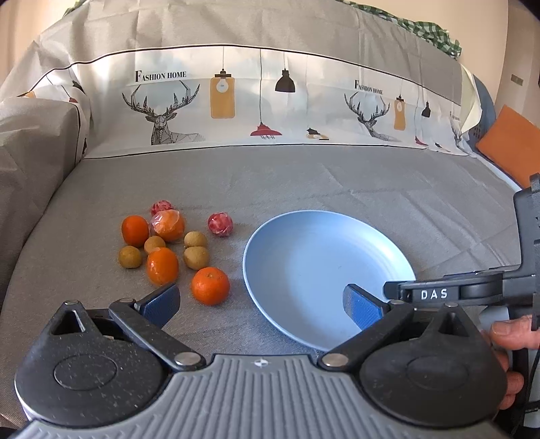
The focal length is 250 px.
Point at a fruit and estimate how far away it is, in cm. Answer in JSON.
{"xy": [211, 285], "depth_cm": 22.3}
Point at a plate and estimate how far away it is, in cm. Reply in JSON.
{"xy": [300, 261], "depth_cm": 29.2}
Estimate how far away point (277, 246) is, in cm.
29.3
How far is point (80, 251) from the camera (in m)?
0.254
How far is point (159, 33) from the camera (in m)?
0.431
